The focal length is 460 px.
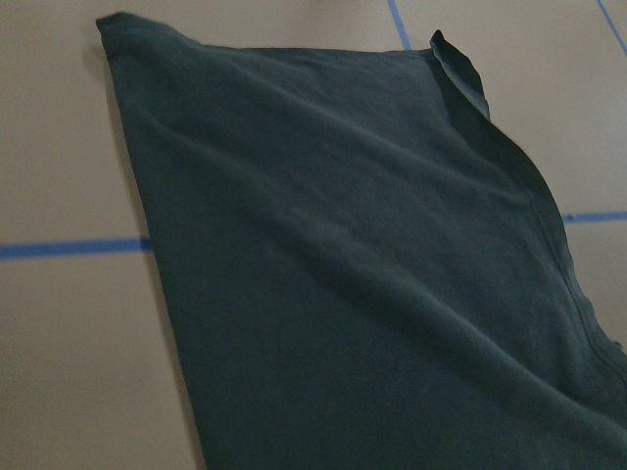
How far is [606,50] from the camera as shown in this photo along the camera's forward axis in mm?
648

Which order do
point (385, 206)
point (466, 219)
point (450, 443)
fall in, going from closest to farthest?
1. point (450, 443)
2. point (385, 206)
3. point (466, 219)

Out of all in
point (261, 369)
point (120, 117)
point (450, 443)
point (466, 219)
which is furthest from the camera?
point (466, 219)

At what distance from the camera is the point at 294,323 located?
1.020ft

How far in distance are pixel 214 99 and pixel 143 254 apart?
13.5 centimetres

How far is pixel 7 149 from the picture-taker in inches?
11.75

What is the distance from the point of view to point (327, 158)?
0.376 m

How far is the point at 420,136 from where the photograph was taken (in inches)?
16.89

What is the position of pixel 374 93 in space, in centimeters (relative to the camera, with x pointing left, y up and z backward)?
(-5.8, 13.7, -43.3)

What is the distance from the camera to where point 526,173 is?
45.5cm

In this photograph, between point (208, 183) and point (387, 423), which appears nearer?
point (387, 423)

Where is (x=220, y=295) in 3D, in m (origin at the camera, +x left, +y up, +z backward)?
(0.062, -0.038, -0.303)

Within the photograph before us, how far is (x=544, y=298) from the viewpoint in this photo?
400mm

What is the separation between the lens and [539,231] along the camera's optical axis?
0.430 m

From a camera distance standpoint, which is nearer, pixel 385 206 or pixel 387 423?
pixel 387 423

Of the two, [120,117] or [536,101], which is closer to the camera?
[120,117]

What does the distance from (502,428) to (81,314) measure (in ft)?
0.980

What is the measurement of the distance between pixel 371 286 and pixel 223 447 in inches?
5.88

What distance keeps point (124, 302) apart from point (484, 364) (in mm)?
263

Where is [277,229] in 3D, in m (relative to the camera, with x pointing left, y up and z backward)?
(0.026, 0.006, -0.332)

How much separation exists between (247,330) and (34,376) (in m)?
0.122

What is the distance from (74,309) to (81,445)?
0.250 ft

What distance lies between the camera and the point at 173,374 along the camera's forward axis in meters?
0.277
